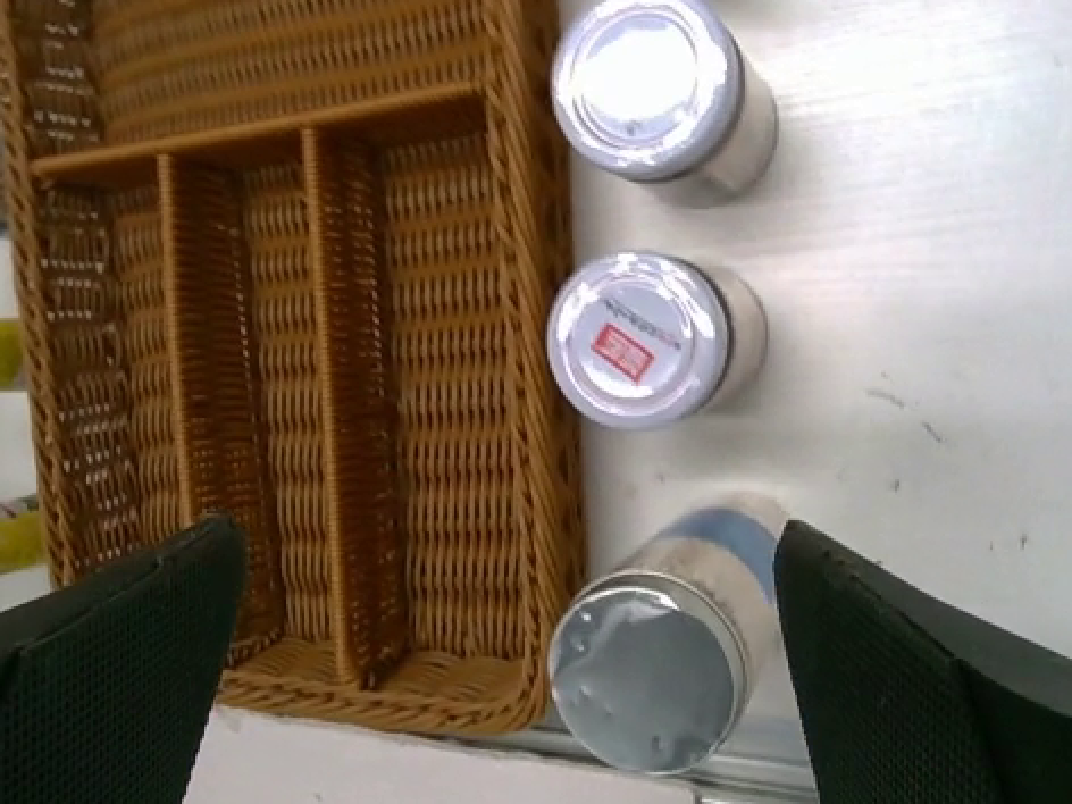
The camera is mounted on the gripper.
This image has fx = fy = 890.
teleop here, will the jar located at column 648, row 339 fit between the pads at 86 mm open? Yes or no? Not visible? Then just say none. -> Yes
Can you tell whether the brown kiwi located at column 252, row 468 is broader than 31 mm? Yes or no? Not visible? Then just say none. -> none
